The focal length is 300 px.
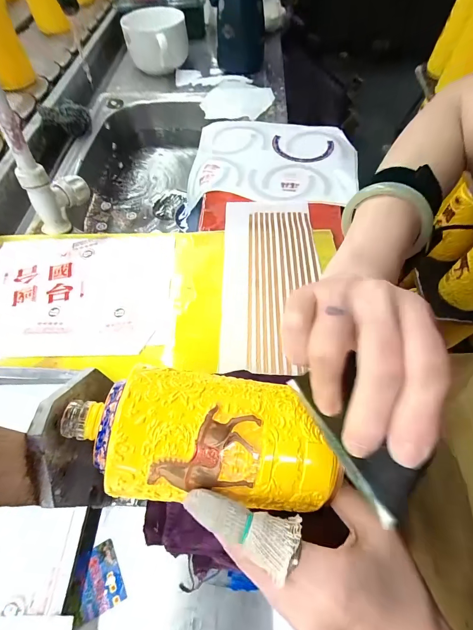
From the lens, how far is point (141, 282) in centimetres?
40.2

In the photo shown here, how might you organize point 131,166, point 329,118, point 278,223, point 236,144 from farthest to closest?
point 329,118 > point 131,166 > point 236,144 > point 278,223

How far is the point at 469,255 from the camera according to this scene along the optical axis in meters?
0.549

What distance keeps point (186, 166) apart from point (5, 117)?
370 millimetres

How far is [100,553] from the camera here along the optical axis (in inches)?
10.37

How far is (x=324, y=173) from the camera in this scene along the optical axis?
0.513 meters

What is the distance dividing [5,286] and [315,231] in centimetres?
43.2

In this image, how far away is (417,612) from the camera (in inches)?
6.64

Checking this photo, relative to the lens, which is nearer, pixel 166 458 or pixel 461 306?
pixel 166 458

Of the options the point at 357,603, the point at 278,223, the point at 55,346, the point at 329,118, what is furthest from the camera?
the point at 329,118

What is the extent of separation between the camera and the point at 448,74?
662 mm

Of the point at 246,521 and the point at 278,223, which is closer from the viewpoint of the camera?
the point at 246,521

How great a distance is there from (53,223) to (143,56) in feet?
1.703

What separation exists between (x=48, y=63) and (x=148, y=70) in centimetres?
22.7

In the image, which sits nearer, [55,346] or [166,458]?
[166,458]

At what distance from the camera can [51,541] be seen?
0.269m

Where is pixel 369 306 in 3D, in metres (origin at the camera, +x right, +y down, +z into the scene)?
(0.068, -0.004, 0.154)

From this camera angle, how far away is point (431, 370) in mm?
124

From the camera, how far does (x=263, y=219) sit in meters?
0.456

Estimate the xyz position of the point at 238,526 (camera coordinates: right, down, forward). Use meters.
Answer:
(0.001, 0.119, 0.170)

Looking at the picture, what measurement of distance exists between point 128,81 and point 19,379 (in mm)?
793

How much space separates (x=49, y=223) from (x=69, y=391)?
1.101 feet

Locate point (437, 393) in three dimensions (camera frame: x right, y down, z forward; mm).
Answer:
(82, 32, 123)
